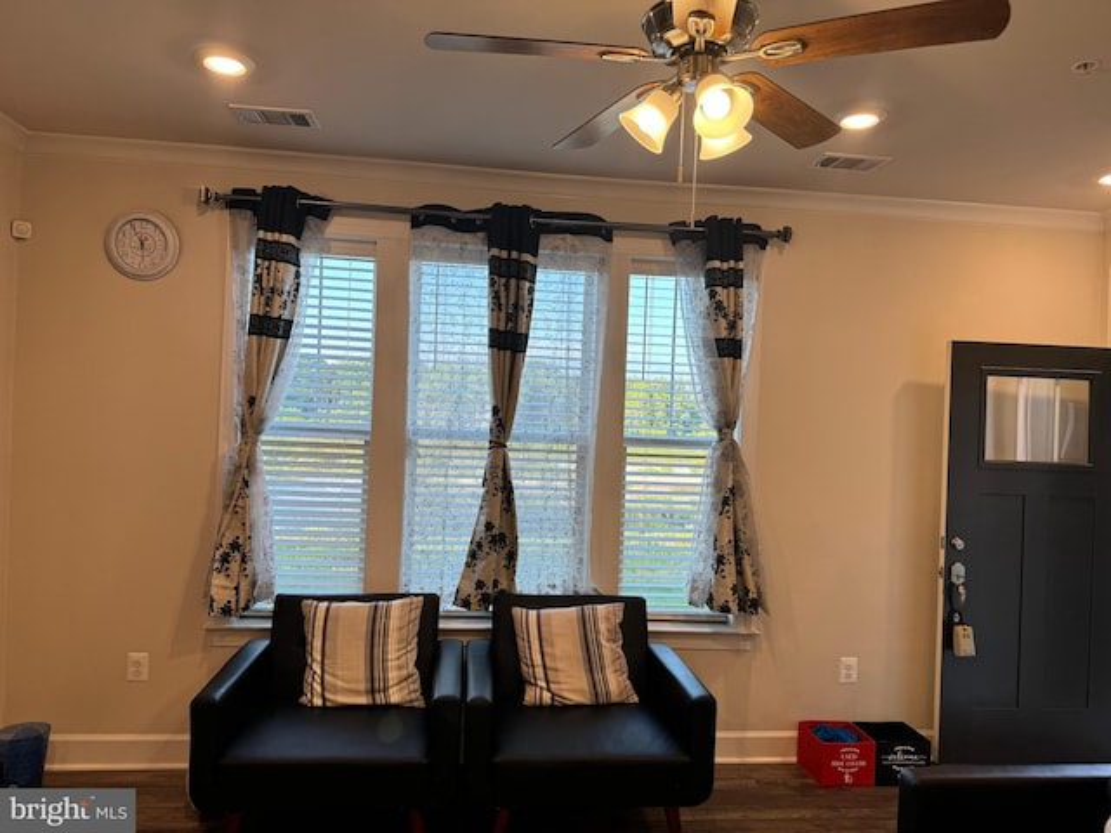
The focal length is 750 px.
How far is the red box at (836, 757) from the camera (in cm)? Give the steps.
Edge pixels: (796, 753), (875, 753)
Physical size ≈ 34.0 cm
Size in the image = 875 - 796 = 79 px
Depth = focal length * physical size / size in the image = 750 * 34.0 / 79 = 322.8 cm
